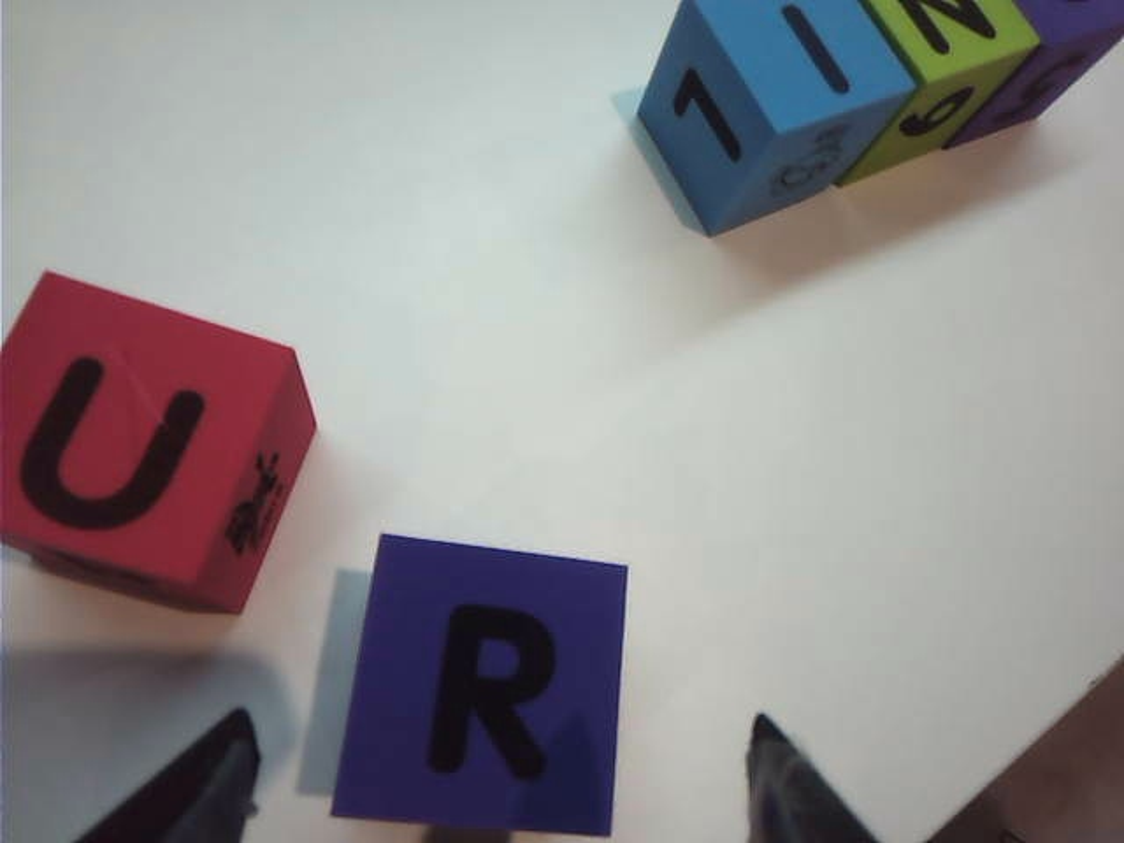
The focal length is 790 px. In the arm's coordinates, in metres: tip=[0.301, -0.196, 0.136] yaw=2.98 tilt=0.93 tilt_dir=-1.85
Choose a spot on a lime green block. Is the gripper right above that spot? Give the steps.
Lime green block: pixel (961, 48)
Spot straight below the gripper: (477, 752)
Gap right in the picture: about 0.128 m
Gap up in the picture: about 0.195 m
Picture right, in the arm's axes = (cos(yaw), sin(yaw)) = (cos(2.98), sin(2.98)) = (-0.987, 0.161)
Picture up, in the arm's axes = (-sin(yaw), cos(yaw)) = (-0.161, -0.987)
Move = gap right * picture right + gap up * picture up = 0.128 * (-0.987, 0.161) + 0.195 * (-0.161, -0.987) = (-0.158, -0.172) m
Goal = tip + move = (0.301, -0.196) + (-0.158, -0.172) = (0.143, -0.368) m
Distance to move = sqrt((-0.158)^2 + (-0.172)^2) = 0.234 m
Lined up (within 0.02 m)? 0.234 >= 0.02, so no
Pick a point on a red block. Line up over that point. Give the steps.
Red block: pixel (158, 425)
Spot straight below the gripper: (477, 752)
Gap right in the picture: about -0.065 m
Gap up in the picture: about 0.057 m
Picture right, in the arm's axes = (cos(yaw), sin(yaw)) = (cos(2.98), sin(2.98)) = (-0.987, 0.161)
Picture up, in the arm's axes = (-sin(yaw), cos(yaw)) = (-0.161, -0.987)
Move = gap right * picture right + gap up * picture up = -0.065 * (-0.987, 0.161) + 0.057 * (-0.161, -0.987) = (0.055, -0.067) m
Goal = tip + move = (0.301, -0.196) + (0.055, -0.067) = (0.356, -0.263) m
Distance to move = sqrt(0.055^2 + (-0.067)^2) = 0.087 m
Lined up already (within 0.02 m)? 0.087 >= 0.02, so no
